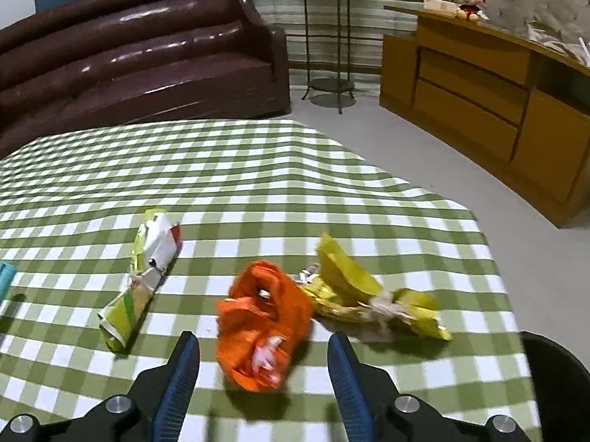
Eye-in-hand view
- estimated width of the scrunched orange plastic wrapper at (265, 314): 3.3 centimeters.
- the scrunched orange plastic wrapper at (265, 314) vs the yellow foil packet at (341, 290) nearer: The scrunched orange plastic wrapper.
